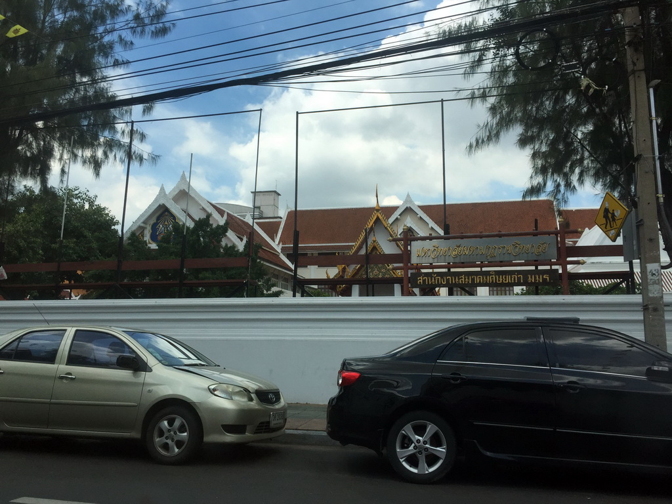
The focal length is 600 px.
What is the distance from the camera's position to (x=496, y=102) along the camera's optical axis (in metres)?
12.1

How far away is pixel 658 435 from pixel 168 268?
8883 mm

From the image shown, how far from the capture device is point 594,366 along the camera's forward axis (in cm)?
550

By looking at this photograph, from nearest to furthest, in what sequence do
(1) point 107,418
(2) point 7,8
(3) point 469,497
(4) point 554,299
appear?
(3) point 469,497
(1) point 107,418
(4) point 554,299
(2) point 7,8

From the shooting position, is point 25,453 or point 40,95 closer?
point 25,453

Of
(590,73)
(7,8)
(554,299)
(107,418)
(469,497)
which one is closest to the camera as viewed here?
(469,497)

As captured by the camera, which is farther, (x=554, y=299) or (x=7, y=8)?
(x=7, y=8)

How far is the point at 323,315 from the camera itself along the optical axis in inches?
404

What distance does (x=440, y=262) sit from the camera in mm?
10547

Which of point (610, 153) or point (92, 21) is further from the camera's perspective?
point (92, 21)

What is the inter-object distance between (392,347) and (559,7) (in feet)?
22.9

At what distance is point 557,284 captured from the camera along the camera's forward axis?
10398 mm

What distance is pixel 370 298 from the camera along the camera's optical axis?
10.1 metres

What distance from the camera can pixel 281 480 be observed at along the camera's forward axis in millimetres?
5688

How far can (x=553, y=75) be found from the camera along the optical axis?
1158 cm

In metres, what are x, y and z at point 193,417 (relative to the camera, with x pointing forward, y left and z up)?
(6.26, 1.47, -1.71)

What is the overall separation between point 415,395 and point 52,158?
513 inches

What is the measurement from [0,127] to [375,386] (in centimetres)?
1260

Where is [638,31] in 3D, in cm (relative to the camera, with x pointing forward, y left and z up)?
(811, -406, 297)

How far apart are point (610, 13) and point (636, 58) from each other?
2.23m

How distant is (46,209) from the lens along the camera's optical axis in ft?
73.5

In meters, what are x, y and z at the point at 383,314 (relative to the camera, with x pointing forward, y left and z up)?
(9.97, -0.79, -1.04)

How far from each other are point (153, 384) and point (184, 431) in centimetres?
60
